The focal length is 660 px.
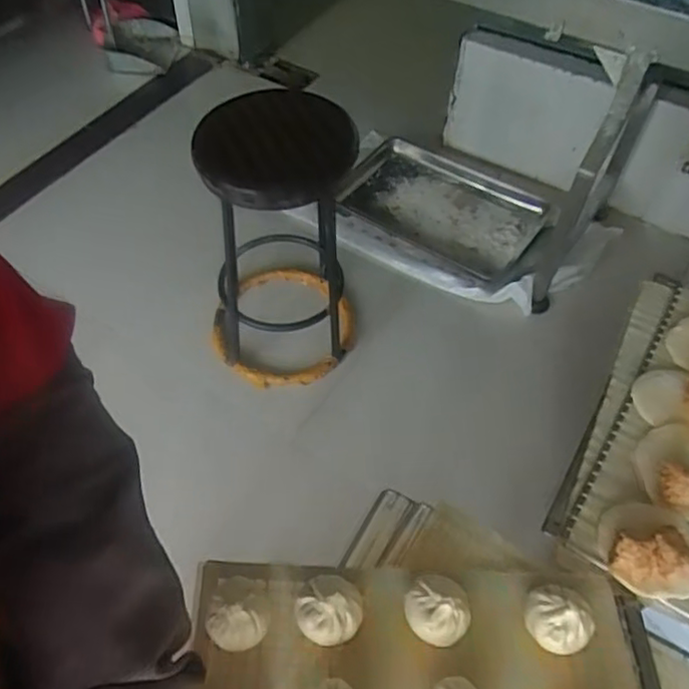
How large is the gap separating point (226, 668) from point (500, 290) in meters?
1.418

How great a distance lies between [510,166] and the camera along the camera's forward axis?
83.81 inches

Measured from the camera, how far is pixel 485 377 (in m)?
1.770

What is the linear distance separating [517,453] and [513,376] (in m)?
0.193

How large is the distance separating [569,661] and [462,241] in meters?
1.500

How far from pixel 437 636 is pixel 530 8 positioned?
123.0cm

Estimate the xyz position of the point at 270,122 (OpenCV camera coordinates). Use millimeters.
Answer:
(-153, -457, 1323)

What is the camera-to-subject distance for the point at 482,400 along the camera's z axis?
1.750 m

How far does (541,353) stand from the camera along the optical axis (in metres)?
1.715

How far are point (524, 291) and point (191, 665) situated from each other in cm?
156.3

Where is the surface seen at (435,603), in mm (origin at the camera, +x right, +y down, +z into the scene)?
(76, 219, 581)

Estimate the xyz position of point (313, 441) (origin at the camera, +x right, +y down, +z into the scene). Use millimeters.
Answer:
(-88, 262, 1811)

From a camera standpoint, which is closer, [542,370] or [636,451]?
[636,451]

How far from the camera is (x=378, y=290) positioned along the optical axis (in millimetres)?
1947

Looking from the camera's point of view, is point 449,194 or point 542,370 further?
point 449,194

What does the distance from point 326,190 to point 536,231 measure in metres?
0.846

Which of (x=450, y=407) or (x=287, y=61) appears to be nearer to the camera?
(x=450, y=407)

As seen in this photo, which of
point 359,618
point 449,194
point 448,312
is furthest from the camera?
point 449,194

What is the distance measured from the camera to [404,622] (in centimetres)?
59.9

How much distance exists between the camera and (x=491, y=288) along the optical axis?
6.051ft

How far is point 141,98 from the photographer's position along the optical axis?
2544 mm

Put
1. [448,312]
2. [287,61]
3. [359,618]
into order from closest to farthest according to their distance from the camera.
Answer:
[359,618], [448,312], [287,61]

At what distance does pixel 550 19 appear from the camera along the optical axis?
132.3cm
